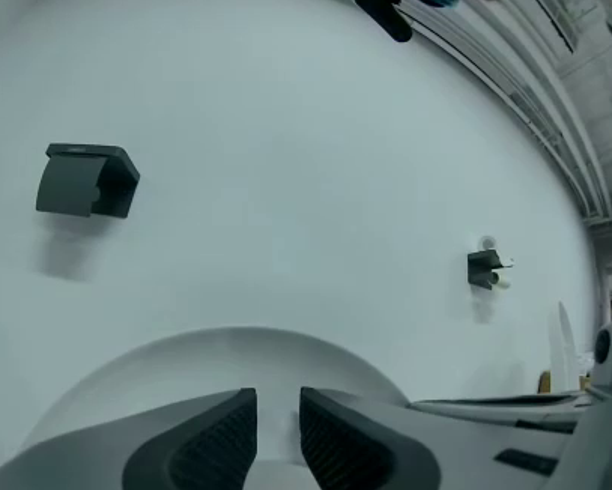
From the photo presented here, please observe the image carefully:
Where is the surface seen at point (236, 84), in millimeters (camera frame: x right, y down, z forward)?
(-180, -457, 563)

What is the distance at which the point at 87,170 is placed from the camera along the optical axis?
0.28m

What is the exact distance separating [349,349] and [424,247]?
378 mm

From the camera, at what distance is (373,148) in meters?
0.67

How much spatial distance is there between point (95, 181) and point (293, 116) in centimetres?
50.4

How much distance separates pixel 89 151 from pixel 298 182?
0.44 m

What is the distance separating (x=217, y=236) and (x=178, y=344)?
0.23 m

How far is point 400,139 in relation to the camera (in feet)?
2.43

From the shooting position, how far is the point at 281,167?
53.5cm

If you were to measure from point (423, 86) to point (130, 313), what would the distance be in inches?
55.34

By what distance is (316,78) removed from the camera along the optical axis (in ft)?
2.23

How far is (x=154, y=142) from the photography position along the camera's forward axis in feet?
1.44

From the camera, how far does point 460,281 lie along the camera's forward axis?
2.230ft

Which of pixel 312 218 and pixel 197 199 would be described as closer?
pixel 197 199

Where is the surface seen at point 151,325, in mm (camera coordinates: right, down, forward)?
(-290, 147, 349)

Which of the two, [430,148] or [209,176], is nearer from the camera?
[209,176]

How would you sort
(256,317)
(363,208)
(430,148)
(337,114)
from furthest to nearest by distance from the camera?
1. (430,148)
2. (337,114)
3. (363,208)
4. (256,317)

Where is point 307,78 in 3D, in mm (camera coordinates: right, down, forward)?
(17, -538, 665)

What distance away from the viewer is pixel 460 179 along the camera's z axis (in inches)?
32.68

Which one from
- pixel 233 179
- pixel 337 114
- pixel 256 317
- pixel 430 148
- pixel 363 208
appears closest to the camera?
pixel 256 317

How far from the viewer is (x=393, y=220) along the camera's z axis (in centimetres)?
62.2

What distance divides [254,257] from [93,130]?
0.52 meters

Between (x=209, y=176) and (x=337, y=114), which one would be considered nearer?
(x=209, y=176)
